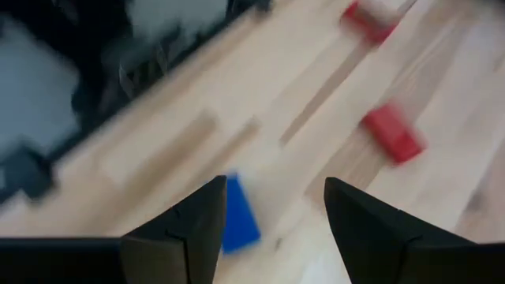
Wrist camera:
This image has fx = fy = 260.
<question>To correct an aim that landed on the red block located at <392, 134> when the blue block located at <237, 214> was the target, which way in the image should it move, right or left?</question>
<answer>Left</answer>
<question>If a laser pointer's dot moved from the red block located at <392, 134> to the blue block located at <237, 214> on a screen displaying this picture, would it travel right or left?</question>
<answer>Left</answer>
